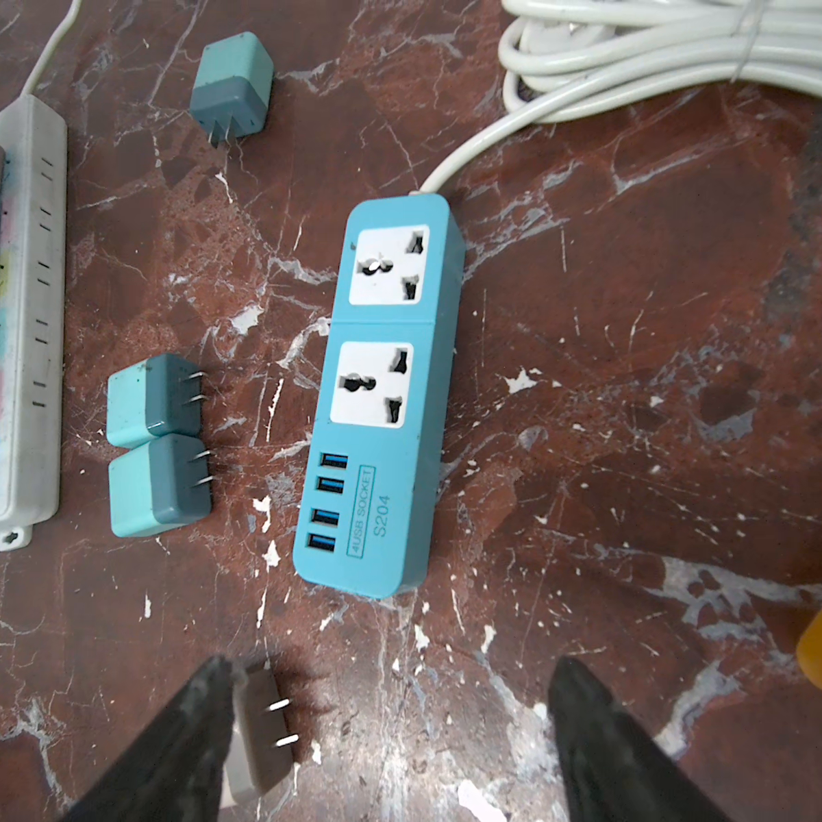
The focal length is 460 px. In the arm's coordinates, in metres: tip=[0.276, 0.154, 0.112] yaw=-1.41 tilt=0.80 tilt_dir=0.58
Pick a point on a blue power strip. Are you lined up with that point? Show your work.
Blue power strip: pixel (384, 399)
Where the gripper would land if it went straight down: (487, 611)
Offset right in the picture ≈ -0.033 m
Offset up in the picture ≈ 0.079 m
Picture right, in the arm's axes = (cos(yaw), sin(yaw)) = (cos(-1.41), sin(-1.41)) = (0.160, -0.987)
Picture up, in the arm's axes = (-sin(yaw), cos(yaw)) = (0.987, 0.160)
Move = offset right · picture right + offset up · picture up = -0.033 · (0.160, -0.987) + 0.079 · (0.987, 0.160) = (0.073, 0.045) m
New position = tip + move = (0.276, 0.154) + (0.073, 0.045) = (0.349, 0.199) m
Length of the move = √(0.073² + 0.045²) = 0.086 m
Lined up (within 0.02 m)? 0.086 ≥ 0.02, so no
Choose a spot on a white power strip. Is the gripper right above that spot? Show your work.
White power strip: pixel (30, 318)
Where the gripper would land if it went straight down: (487, 611)
Offset right in the picture ≈ -0.287 m
Offset up in the picture ≈ 0.155 m
Picture right, in the arm's axes = (cos(yaw), sin(yaw)) = (cos(-1.41), sin(-1.41)) = (0.160, -0.987)
Picture up, in the arm's axes = (-sin(yaw), cos(yaw)) = (0.987, 0.160)
Move = offset right · picture right + offset up · picture up = -0.287 · (0.160, -0.987) + 0.155 · (0.987, 0.160) = (0.107, 0.308) m
New position = tip + move = (0.276, 0.154) + (0.107, 0.308) = (0.383, 0.462) m
Length of the move = √(0.107² + 0.308²) = 0.326 m
Lined up (within 0.02 m)? 0.326 ≥ 0.02, so no
